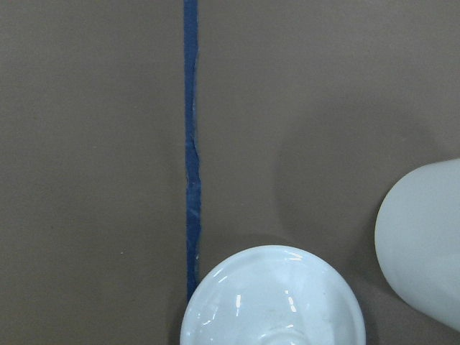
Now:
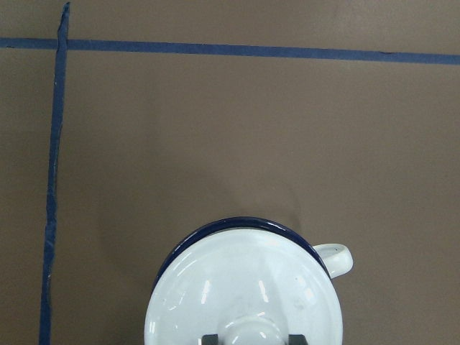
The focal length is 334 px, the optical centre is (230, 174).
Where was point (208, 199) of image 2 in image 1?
[399, 142]
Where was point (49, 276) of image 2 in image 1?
[197, 257]
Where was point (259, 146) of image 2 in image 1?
[457, 71]
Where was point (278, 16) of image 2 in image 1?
out of view
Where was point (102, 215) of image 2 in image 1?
[262, 171]
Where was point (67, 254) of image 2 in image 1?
[220, 225]
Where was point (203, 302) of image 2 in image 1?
moved
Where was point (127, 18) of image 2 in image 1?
out of view
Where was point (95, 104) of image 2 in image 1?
[241, 24]
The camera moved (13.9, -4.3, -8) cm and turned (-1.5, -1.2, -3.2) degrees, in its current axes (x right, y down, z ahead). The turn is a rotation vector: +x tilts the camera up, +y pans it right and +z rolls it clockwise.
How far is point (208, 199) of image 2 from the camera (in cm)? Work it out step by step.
Same point in image 1: (399, 142)
Lens distortion: small
Without the rotation = (399, 142) rotated by (1.5, 1.2, 3.2) degrees = (410, 143)
Shift in x = 410 - 208 = 202 px
Pixels from centre = 410 - 230 = 180 px
Depth = (focal length × move right - pixels from centre × move ahead) / shift = (334 × 13.9 - 180 × (-8)) / 202 = (4642.6 - (-1440)) / 202 = 6082.6 / 202 = 30.1 cm
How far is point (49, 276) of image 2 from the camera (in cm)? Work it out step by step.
Same point in image 1: (197, 257)
Lens distortion: small
Without the rotation = (197, 257) rotated by (1.5, 1.2, 3.2) degrees = (200, 246)
Shift in x = 200 - 49 = 151 px
Pixels from centre = 200 - 230 = -30 px
Depth = (focal length × move right - pixels from centre × move ahead) / shift = (334 × 13.9 - (-30) × (-8)) / 151 = (4642.6 - 240) / 151 = 4402.6 / 151 = 29.2 cm
